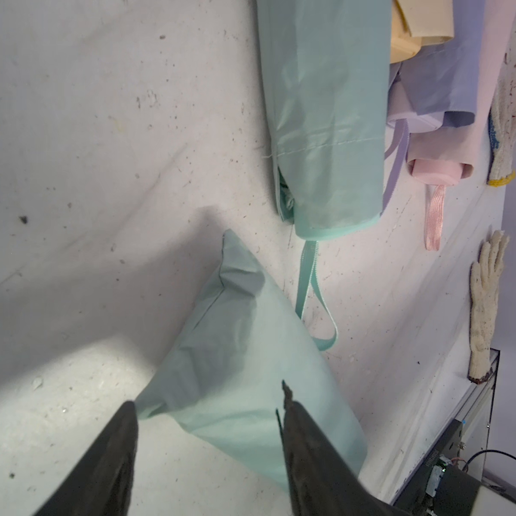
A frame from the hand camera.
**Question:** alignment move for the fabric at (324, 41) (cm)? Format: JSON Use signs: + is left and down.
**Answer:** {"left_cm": -4.6, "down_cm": -10.8}

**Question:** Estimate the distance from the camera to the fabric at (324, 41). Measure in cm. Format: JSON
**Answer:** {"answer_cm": 12.3}

